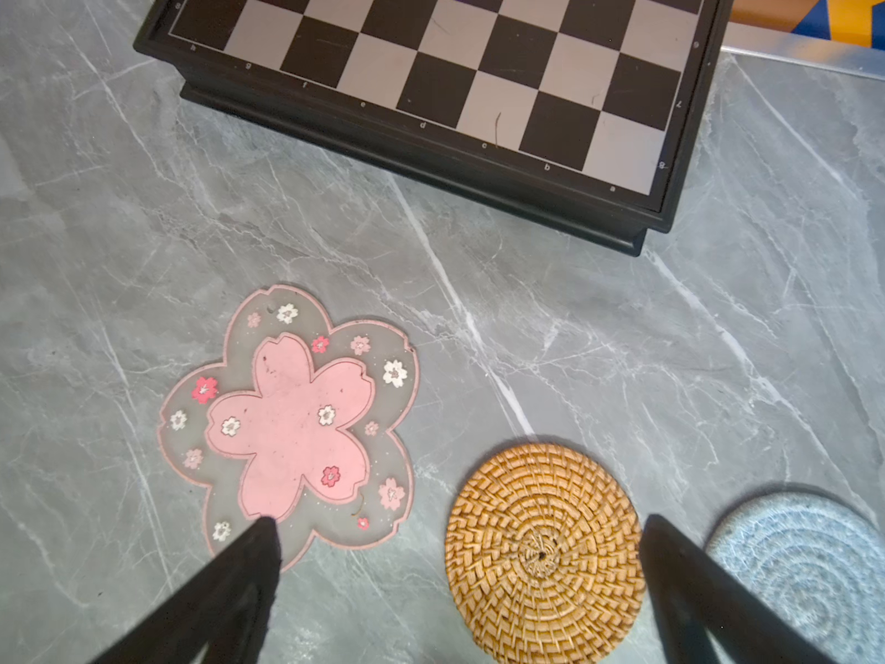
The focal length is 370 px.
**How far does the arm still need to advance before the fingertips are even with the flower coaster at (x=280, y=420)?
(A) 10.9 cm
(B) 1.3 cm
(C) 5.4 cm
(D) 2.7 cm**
(A) 10.9 cm

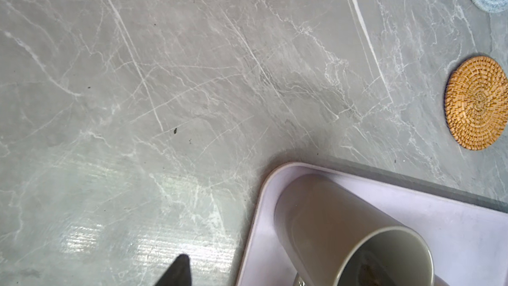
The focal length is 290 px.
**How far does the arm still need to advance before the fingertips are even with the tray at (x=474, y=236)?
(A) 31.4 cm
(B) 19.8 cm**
(B) 19.8 cm

